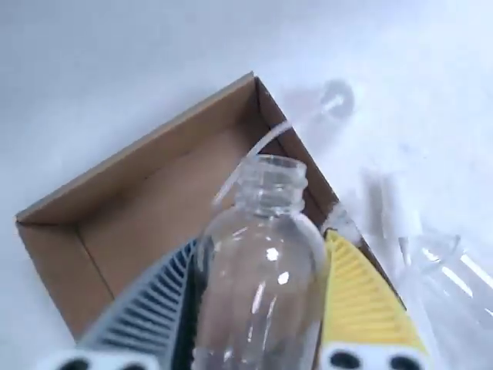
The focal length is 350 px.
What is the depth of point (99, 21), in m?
0.262
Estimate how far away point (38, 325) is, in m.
0.246
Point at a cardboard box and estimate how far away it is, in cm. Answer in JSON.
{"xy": [91, 235], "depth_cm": 24.3}
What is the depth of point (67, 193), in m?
0.193
